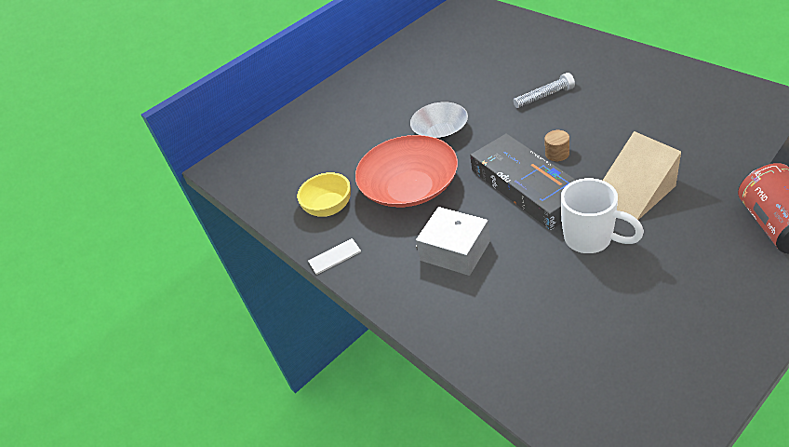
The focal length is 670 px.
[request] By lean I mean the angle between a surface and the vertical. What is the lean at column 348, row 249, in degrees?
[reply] 90
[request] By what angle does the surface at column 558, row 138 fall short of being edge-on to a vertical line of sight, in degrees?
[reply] 90
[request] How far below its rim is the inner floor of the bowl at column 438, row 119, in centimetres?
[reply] 2.8
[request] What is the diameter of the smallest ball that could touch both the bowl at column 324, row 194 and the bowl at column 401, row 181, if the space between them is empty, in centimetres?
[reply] 1.5
